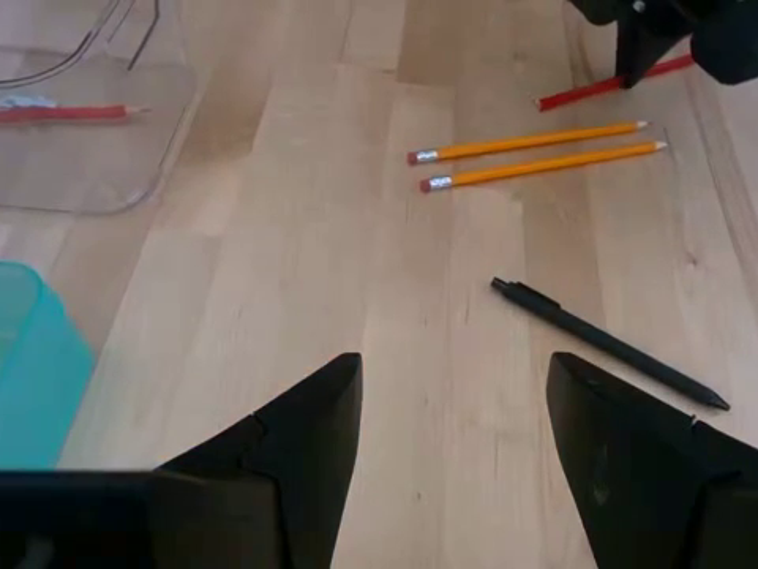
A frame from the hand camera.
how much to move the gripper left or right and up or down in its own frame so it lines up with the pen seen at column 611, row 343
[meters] 0.107 to the right, 0.075 down
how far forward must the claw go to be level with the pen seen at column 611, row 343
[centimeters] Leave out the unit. 17.0
